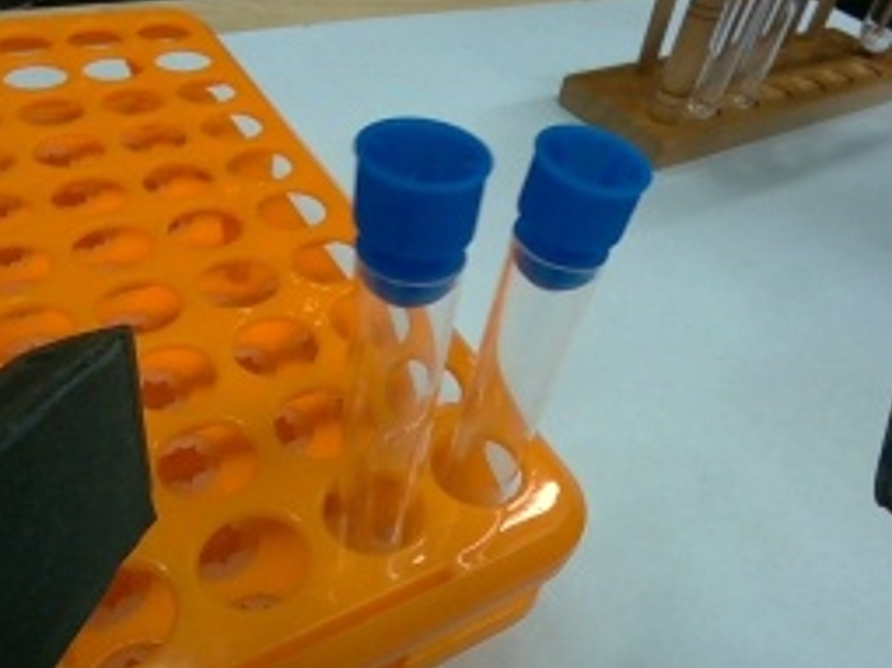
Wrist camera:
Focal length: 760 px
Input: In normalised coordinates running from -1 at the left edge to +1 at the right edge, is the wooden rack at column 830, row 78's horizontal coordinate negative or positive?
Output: positive
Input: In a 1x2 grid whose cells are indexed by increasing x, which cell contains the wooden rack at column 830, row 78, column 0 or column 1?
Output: column 1
